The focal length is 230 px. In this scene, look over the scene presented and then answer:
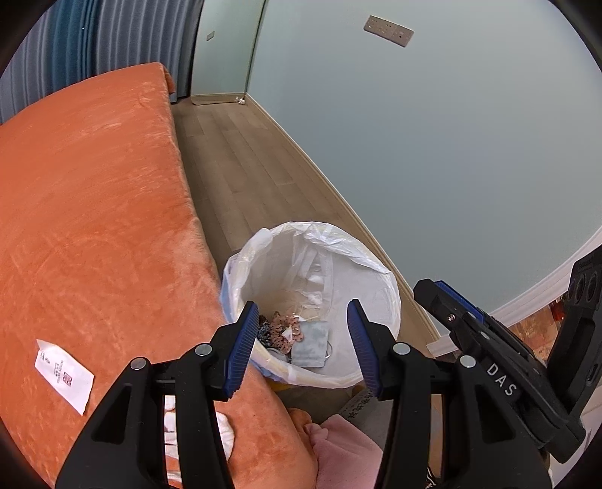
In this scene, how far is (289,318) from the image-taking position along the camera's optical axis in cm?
44.1

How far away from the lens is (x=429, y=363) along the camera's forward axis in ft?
0.212

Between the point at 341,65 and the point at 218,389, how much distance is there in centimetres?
125.1

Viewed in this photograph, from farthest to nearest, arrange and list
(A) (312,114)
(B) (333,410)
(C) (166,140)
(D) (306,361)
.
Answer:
(A) (312,114), (B) (333,410), (C) (166,140), (D) (306,361)

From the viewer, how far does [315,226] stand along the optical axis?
374mm

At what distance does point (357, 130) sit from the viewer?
0.964 meters

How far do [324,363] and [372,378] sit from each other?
0.380 m

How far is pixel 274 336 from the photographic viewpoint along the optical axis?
42.2cm

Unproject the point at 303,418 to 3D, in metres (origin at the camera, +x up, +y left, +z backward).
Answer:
(-0.369, -0.003, -0.391)

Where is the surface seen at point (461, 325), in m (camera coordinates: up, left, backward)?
(-0.047, -0.093, -0.106)

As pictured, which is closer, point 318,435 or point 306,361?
point 318,435

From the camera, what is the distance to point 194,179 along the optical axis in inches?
40.70

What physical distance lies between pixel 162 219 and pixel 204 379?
0.337 m

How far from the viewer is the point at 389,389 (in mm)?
61

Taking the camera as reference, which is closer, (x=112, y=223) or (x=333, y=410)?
(x=112, y=223)

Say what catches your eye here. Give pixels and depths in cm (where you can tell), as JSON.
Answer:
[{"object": "pink scrunchie", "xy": [286, 328], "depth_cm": 42.7}, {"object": "white bag liner", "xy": [361, 263], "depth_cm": 38.1}, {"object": "white paper tag", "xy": [63, 370]}, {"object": "orange bed", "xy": [86, 225]}, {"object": "grey face mask", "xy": [310, 344], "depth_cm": 40.9}]

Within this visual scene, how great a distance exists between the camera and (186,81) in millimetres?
1342

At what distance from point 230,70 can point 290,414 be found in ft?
7.150
